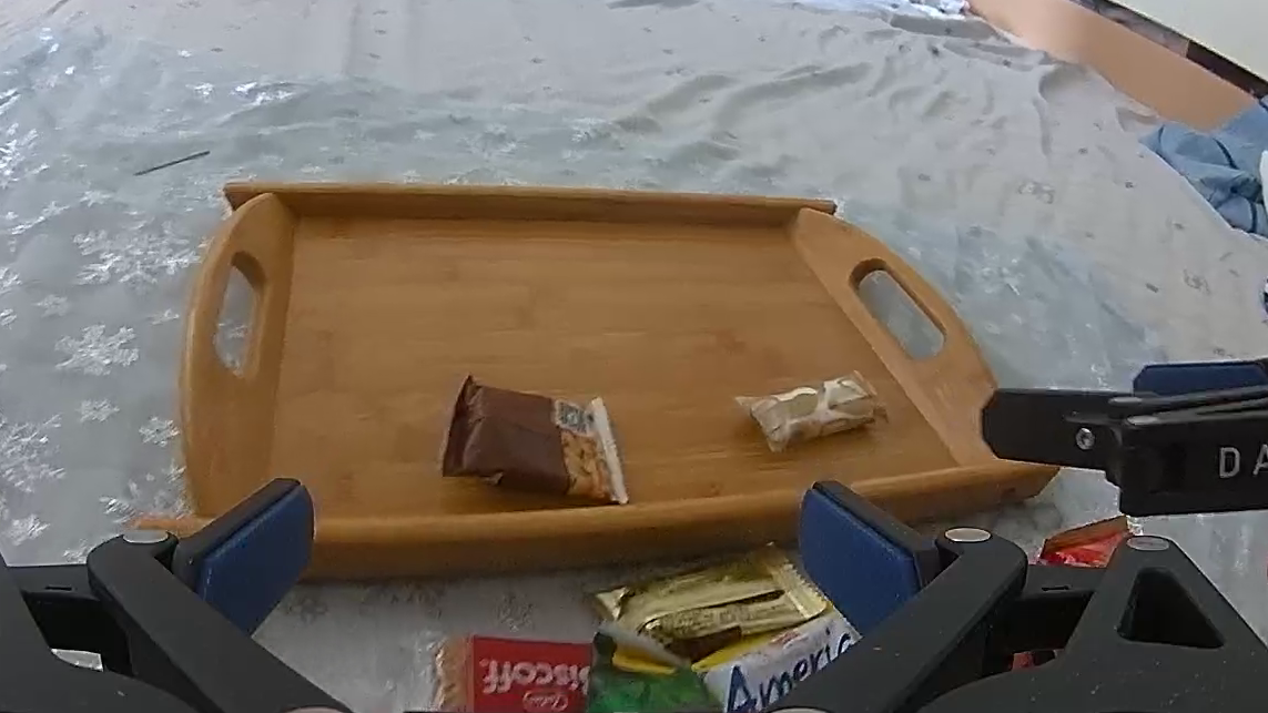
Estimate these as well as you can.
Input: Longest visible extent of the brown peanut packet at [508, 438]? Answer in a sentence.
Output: I'd put the brown peanut packet at [508, 438] at 0.068 m.
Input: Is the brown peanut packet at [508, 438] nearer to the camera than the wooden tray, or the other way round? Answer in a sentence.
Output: That would be the brown peanut packet.
